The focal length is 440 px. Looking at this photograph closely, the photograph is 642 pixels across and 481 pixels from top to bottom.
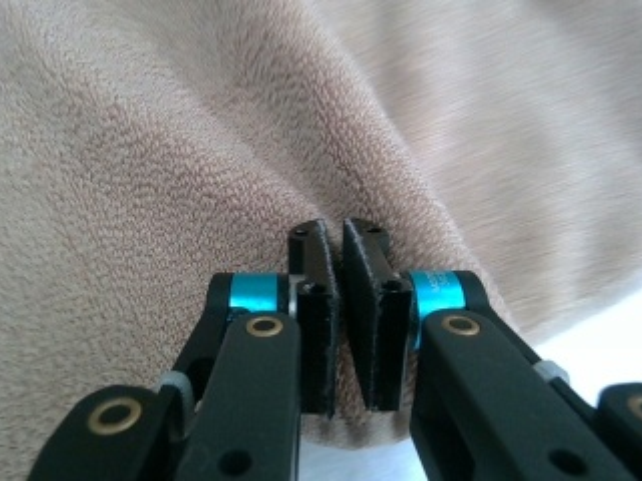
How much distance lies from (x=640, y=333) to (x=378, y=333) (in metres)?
0.109

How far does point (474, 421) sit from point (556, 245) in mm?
115

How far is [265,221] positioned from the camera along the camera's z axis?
0.125 metres

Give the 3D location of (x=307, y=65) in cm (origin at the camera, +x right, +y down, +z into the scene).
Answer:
(-0.4, -5.3, 13.1)

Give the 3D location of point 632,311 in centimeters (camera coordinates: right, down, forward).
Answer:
(9.9, 2.3, 14.6)

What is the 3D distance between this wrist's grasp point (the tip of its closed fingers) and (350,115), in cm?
4.4

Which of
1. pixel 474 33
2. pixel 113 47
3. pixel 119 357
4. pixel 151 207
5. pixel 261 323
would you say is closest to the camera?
pixel 261 323

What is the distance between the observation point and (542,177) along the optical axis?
16.3 cm

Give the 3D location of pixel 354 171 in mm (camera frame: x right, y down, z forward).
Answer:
(9, -19, 121)

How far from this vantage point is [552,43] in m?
0.192

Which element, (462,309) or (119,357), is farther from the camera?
(119,357)

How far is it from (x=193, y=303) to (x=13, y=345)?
0.048 m

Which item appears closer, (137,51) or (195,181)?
(195,181)

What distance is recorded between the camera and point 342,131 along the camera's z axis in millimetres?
123

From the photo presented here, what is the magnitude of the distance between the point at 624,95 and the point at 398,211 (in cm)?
13.2

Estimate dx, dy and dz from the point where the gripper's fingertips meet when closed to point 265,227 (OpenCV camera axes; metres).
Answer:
(-0.016, -0.010, 0.011)

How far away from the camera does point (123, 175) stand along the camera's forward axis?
0.436 feet

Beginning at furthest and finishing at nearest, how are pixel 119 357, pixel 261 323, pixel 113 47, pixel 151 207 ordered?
pixel 113 47 > pixel 151 207 > pixel 119 357 > pixel 261 323

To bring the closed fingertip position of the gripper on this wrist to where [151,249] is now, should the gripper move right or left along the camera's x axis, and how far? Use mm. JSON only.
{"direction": "left", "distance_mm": 50}

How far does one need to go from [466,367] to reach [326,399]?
3.2 centimetres

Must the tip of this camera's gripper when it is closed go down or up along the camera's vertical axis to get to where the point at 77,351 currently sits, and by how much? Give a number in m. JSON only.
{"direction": "down", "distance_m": 0.022}

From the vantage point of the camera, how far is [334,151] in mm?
125

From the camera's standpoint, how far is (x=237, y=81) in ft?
0.497

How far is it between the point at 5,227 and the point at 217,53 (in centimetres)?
9.2

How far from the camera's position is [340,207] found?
126 millimetres

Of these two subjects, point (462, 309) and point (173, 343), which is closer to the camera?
point (462, 309)

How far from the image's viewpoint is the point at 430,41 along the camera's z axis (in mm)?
184
